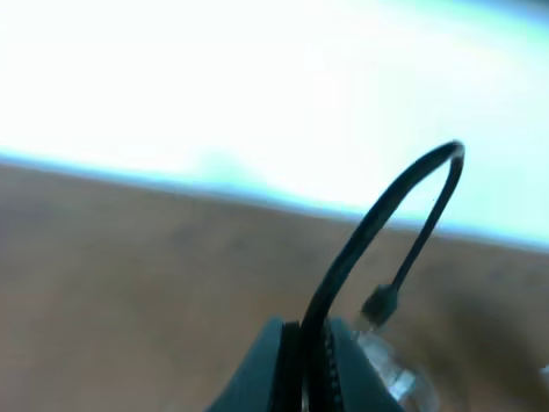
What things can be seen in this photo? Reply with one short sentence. A looped black cable with a clear piece at its end, dark gripper fingers, a blurred brown surface and a bright white area behind it.
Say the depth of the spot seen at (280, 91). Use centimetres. Along the camera's viewing axis, the spot seen at (280, 91) is 49.2 cm out.
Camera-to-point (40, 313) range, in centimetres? By my estimate, point (40, 313) is 48.0 cm from the camera.
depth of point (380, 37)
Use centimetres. Point (380, 37) appears at a camera distance of 42.1 cm.
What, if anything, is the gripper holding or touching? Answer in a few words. A black cable.
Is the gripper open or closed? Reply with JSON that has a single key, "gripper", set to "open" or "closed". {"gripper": "closed"}
